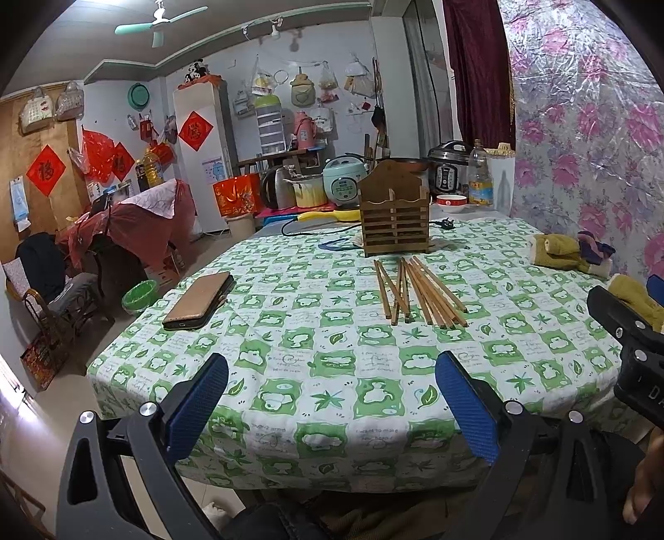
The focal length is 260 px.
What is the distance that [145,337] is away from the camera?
321 mm

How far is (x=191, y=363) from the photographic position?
0.872ft

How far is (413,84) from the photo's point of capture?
1.794 metres

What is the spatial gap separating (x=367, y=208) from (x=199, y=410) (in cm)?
47.3

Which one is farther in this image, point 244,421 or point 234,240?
point 234,240

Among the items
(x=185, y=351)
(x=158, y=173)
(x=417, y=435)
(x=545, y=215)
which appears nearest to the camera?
(x=417, y=435)

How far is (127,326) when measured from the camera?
1.314 metres

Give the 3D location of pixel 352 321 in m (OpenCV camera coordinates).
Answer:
(0.025, 0.050, 0.328)

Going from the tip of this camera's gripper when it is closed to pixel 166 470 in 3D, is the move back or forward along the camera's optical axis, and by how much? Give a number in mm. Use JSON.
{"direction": "back", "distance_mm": 90}

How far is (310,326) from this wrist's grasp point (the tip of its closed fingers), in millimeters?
200

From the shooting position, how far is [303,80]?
1962mm

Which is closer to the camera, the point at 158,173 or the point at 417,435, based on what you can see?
the point at 417,435

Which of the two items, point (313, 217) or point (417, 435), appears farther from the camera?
point (313, 217)

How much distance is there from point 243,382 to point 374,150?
2.577 meters

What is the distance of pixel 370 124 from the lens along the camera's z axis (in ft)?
7.267

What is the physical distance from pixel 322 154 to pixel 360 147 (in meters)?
0.425

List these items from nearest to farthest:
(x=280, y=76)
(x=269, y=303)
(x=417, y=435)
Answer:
(x=417, y=435) → (x=269, y=303) → (x=280, y=76)

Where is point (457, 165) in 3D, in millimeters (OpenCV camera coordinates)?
(550, -520, 942)

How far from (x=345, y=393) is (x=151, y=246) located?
1.755 meters

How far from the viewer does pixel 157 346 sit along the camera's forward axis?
30.0 cm

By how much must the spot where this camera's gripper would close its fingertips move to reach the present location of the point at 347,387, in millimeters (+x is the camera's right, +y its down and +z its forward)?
(14, 62, 93)

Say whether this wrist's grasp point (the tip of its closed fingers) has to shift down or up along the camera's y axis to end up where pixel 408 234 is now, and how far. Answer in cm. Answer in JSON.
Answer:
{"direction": "up", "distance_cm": 13.6}

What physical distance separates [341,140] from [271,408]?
2654 millimetres

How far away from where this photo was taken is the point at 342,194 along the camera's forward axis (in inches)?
42.10

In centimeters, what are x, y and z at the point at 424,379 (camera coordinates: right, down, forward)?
(8.6, 9.1, 21.8)

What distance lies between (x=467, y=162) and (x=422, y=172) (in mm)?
219

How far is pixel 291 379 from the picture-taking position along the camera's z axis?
240 mm
